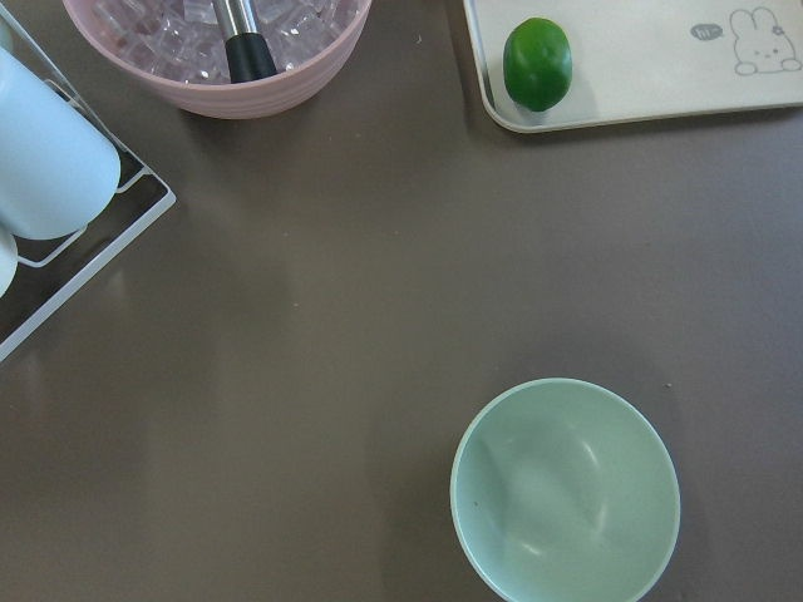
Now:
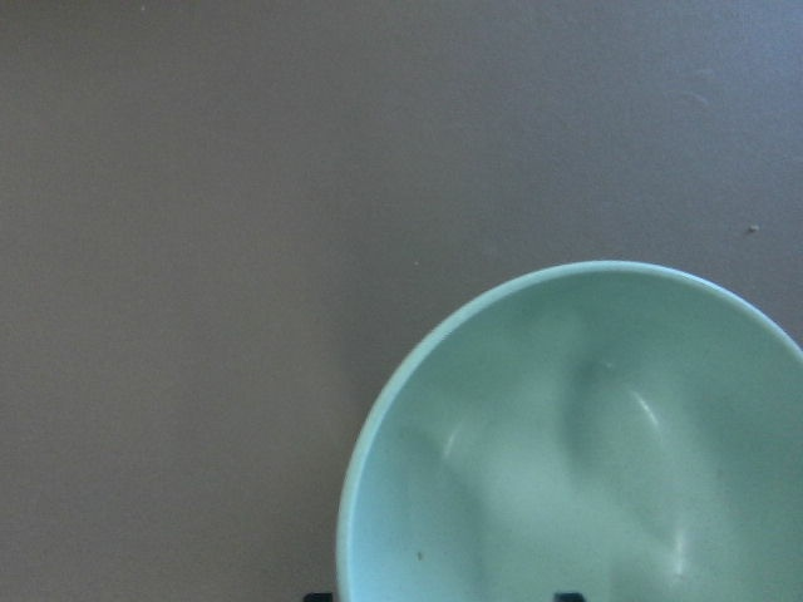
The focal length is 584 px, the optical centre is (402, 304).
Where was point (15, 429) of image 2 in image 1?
[308, 403]
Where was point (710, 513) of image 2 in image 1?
[618, 515]
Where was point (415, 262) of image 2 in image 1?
[496, 367]
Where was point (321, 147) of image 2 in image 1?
[463, 306]
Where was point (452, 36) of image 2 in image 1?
[532, 267]
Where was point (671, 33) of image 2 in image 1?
[639, 283]
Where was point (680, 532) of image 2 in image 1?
[603, 524]
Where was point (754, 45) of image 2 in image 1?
[681, 295]
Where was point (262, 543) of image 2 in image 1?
[402, 482]
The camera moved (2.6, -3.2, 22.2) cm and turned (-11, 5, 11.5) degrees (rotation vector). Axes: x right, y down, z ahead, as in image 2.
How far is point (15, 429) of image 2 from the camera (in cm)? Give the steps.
Match in image 1: (308, 403)
Lens distortion: small
Corrected for the turn = (308, 403) rotated by (11, -5, -11.5) degrees = (268, 313)
Disparity in x = 268 - 15 = 253 px
Pixels from centre = 268 - 402 = -134 px
Depth = (focal length · move right - pixels from centre · move ahead) / disparity = (584 · 2.6 - (-134) · 22.2) / 253 = (1518.4 - (-2974.8)) / 253 = 4493.2 / 253 = 17.8 cm
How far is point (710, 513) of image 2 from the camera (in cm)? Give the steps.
Match in image 1: (618, 515)
Lens distortion: small
Corrected for the turn = (618, 515) rotated by (11, -5, -11.5) degrees = (578, 353)
Disparity in y = 353 - 513 = -160 px
Pixels from centre = 353 - 304 = 49 px
Depth = (focal length · move down - pixels from centre · move ahead) / disparity = (584 · (-3.2) - 49 · 22.2) / (-160) = (-1868.8 - 1087.8) / (-160) = -2956.6 / (-160) = 18.5 cm
